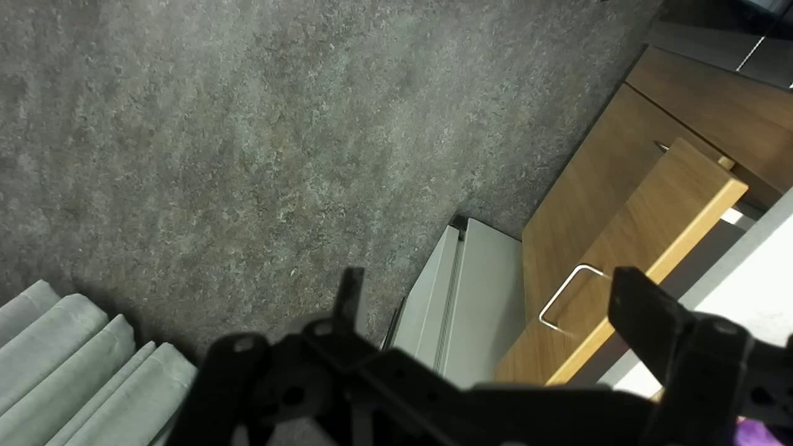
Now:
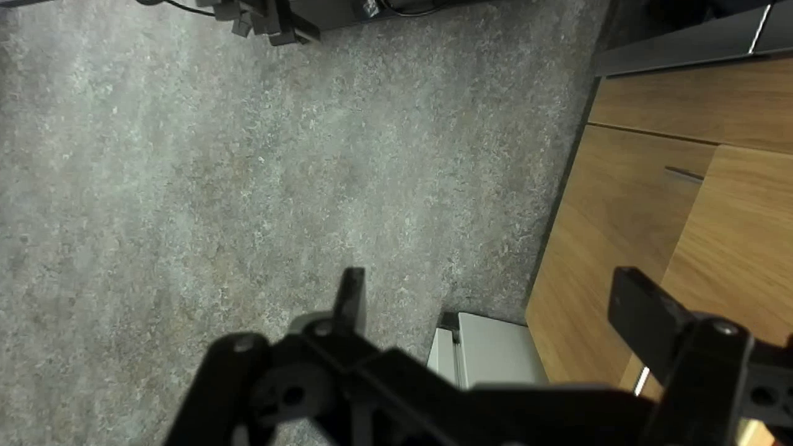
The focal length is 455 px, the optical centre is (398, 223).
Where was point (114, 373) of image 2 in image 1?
[177, 199]
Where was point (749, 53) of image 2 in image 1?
[738, 71]
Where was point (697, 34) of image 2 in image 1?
[717, 39]
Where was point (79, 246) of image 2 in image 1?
[163, 87]
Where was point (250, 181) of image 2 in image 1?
[318, 64]
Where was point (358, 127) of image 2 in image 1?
[423, 36]
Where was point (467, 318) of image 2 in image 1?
[474, 224]
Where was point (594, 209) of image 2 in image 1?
[601, 158]
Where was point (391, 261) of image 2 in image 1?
[423, 162]
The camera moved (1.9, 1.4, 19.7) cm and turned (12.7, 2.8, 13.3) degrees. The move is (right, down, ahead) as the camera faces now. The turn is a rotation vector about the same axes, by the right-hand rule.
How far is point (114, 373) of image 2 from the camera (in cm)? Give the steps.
In image 1: (177, 199)
Lens distortion: small
With the camera's turn undone = (177, 199) rotated by (-12.7, -2.8, -13.3) degrees = (155, 358)
Shift in x = 155 − 114 = 41 px
Pixels from centre = 155 − 398 = -243 px
Depth = (focal length × move right − pixels from centre × move ahead) / shift = (455 × 1.9 − (-243) × 19.7) / 41 = (864.5 − (-4787.1)) / 41 = 5651.6 / 41 = 137.8 cm
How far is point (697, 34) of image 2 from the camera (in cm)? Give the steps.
In image 1: (717, 39)
Lens distortion: small
With the camera's turn undone = (717, 39) rotated by (-12.7, -2.8, -13.3) degrees = (629, 93)
Shift in x = 629 − 697 = -68 px
Pixels from centre = 629 − 398 = 231 px
Depth = (focal length × move right − pixels from centre × move ahead) / shift = (455 × 1.9 − 231 × 19.7) / (-68) = (864.5 − 4550.7) / (-68) = -3686.2 / (-68) = 54.2 cm
